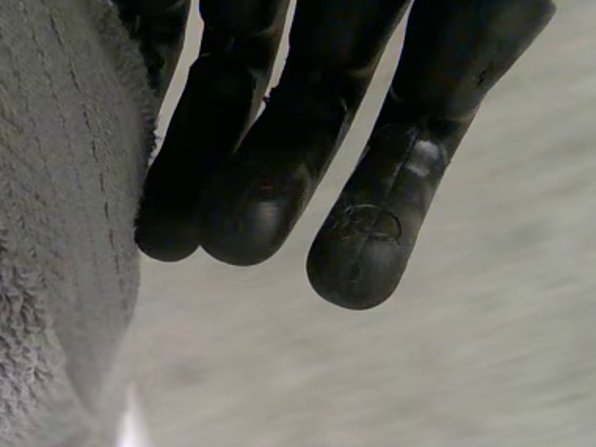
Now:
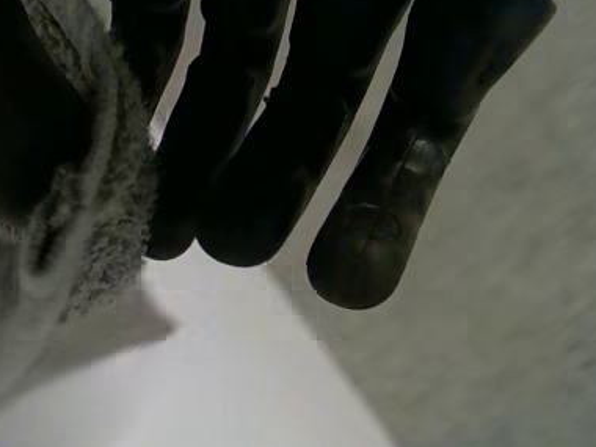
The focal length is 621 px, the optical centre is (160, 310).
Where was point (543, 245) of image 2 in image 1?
out of view
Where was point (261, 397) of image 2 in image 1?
out of view
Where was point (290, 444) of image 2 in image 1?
out of view
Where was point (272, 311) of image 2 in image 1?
out of view
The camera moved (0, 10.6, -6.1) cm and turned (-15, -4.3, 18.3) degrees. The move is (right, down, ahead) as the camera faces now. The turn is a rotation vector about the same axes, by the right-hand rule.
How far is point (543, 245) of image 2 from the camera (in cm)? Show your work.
Same point in image 1: out of view, so can't triangulate
Depth ≈ 58.5 cm
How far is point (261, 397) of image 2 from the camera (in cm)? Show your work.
Same point in image 1: out of view, so can't triangulate
Depth ≈ 52.3 cm
